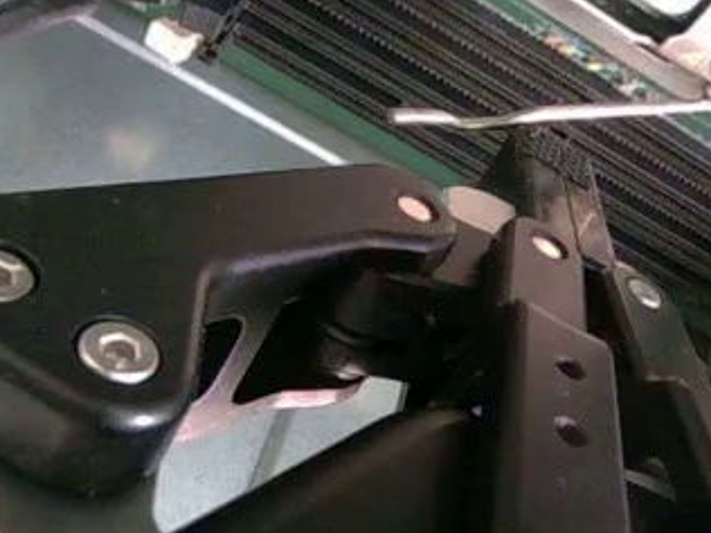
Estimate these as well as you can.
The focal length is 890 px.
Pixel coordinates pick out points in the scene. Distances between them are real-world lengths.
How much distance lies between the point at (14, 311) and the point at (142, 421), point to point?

Looks like 1.5 centimeters.

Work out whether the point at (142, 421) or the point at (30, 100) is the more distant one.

It's the point at (30, 100).

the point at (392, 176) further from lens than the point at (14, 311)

yes

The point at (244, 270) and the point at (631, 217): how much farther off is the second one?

The point at (631, 217) is 9.9 centimeters farther back.

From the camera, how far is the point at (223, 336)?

It's roughly 10.4 centimeters from the lens.

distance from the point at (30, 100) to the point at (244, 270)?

I'd say 10.1 centimeters.

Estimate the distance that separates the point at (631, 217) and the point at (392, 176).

~9.2 centimeters

